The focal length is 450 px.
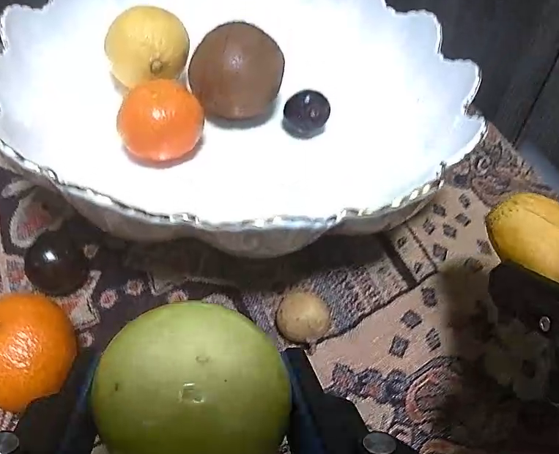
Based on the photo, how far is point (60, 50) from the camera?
25.0 centimetres

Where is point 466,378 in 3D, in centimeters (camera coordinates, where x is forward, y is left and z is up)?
(19.3, -9.1, -6.9)

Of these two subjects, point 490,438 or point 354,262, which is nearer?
point 490,438

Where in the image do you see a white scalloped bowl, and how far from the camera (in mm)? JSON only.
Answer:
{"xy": [401, 55], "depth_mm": 287}

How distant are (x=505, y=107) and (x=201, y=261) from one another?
1.191ft

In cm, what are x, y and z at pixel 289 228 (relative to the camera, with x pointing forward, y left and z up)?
(14.4, -0.3, 0.0)

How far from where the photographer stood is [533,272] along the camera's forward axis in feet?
0.483

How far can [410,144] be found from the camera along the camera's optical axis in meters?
0.253

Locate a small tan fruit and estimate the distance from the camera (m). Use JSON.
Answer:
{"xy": [303, 316], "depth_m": 0.184}

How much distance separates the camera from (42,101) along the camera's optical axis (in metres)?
0.225

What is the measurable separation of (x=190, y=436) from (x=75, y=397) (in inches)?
1.05

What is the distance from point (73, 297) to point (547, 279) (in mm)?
197

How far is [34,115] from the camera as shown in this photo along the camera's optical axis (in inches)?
8.35

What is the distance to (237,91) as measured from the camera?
0.792 feet

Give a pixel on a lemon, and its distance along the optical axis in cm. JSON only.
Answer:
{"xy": [145, 45], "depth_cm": 23.9}

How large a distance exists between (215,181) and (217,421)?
16.8 centimetres

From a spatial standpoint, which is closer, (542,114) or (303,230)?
(303,230)

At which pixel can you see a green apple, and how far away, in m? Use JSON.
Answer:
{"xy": [190, 397], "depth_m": 0.082}

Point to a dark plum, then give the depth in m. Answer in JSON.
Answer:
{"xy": [305, 112], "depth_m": 0.253}

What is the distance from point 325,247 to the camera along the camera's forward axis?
0.228m

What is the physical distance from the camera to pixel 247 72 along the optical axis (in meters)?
0.240

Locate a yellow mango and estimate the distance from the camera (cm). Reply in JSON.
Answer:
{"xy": [554, 249], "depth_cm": 14.5}

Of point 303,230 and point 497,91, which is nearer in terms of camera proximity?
point 303,230
